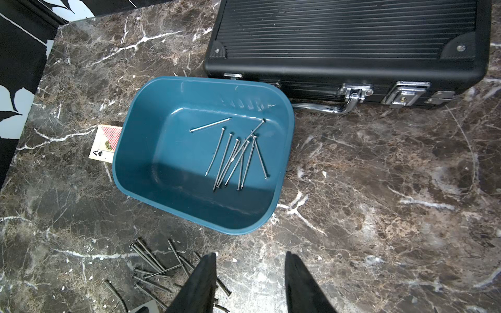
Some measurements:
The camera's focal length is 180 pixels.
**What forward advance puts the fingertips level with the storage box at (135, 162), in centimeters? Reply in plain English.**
The storage box at (135, 162) is 18.4 cm ahead.

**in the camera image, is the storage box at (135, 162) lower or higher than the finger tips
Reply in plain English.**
In the camera image, the storage box at (135, 162) appears higher than the finger tips.

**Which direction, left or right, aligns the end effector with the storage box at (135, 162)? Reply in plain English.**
Confirmed: left.

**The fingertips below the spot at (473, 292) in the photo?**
No.

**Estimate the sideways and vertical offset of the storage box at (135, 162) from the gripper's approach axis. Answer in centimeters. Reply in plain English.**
It's 18.1 cm to the left and 3.9 cm down in the gripper's frame.

